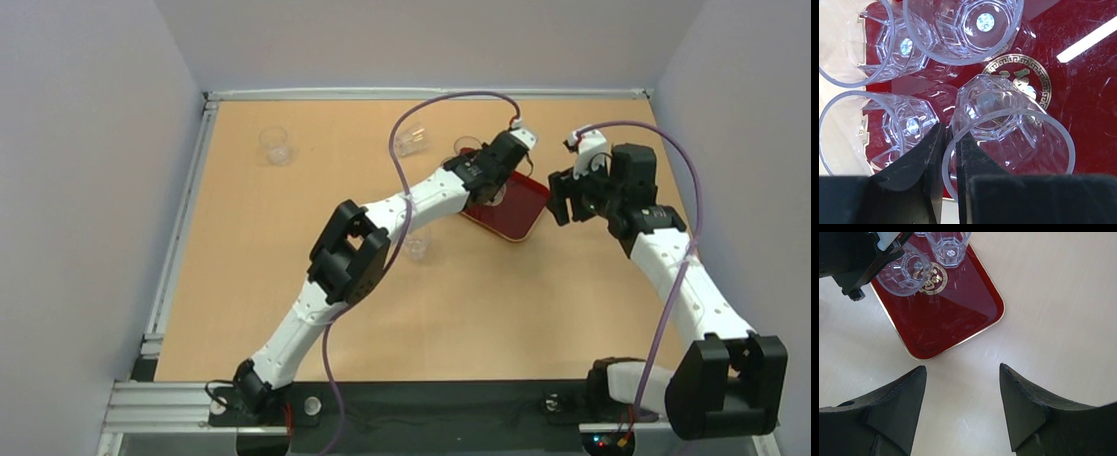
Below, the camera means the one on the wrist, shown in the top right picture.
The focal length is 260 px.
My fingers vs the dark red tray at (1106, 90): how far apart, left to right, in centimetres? Roughly 10.6 cm right.
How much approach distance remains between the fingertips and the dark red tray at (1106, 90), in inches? 1.4 in from the fingertips.
